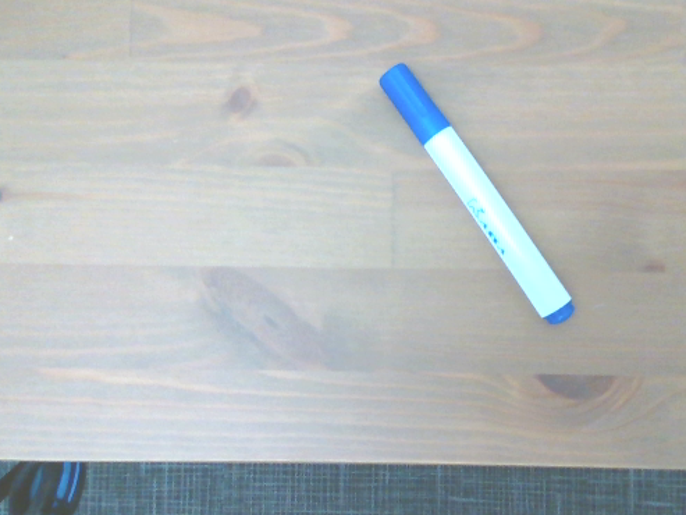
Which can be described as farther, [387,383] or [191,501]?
[191,501]

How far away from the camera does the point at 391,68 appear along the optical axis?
36.5 cm

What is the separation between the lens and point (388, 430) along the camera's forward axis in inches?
14.48

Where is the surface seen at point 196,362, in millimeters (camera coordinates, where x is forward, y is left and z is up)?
(374, 64, -46)

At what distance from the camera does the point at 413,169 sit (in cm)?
37.4

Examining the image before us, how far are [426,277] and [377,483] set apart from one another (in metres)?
0.702

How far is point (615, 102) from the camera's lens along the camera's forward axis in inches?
14.63

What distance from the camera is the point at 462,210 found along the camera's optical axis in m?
0.371

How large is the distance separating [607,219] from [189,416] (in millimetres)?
203

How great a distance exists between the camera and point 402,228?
37.2 cm

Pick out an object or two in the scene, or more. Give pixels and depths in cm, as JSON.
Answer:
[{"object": "marker", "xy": [479, 213], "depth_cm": 35.9}]

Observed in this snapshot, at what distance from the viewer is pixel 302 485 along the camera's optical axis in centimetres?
102.4

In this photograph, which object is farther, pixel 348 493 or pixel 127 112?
pixel 348 493

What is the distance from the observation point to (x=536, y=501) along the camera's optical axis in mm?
1011

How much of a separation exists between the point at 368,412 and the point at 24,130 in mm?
197

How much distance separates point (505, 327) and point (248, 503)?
734mm

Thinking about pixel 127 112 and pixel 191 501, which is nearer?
pixel 127 112

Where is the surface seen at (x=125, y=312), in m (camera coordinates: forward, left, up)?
(0.378, 0.095, -0.024)
